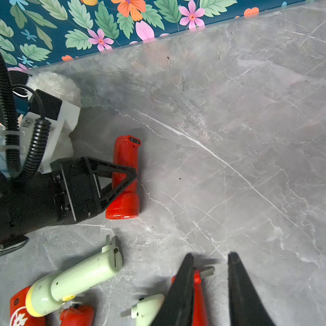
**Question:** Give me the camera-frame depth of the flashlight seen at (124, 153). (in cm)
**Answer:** Approximately 31 cm.

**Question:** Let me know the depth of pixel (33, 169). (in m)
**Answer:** The depth is 0.22 m.

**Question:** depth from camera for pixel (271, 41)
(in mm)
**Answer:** Approximately 301 mm.

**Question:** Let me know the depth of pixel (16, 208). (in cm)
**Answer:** Roughly 20 cm from the viewpoint.

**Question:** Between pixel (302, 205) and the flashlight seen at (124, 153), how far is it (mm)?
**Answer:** About 269 mm, straight-line.

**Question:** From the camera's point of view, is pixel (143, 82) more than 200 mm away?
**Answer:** yes

